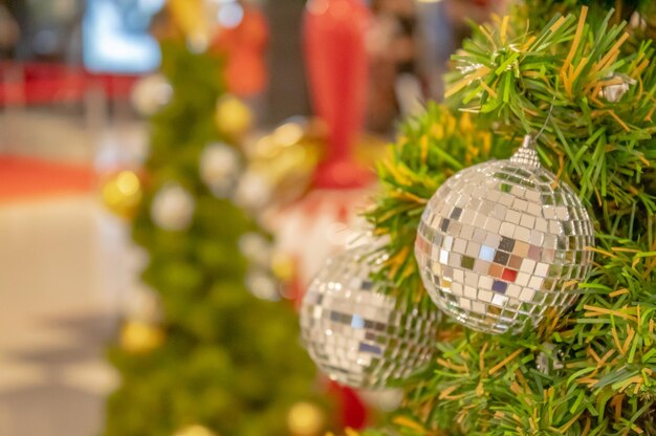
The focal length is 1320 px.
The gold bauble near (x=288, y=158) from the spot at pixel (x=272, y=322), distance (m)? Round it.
roughly 0.3 m
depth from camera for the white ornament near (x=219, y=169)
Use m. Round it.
roughly 2.2 m
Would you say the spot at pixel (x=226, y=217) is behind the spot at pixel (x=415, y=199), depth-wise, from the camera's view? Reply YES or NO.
YES
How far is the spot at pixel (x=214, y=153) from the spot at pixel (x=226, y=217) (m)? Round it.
roughly 0.1 m
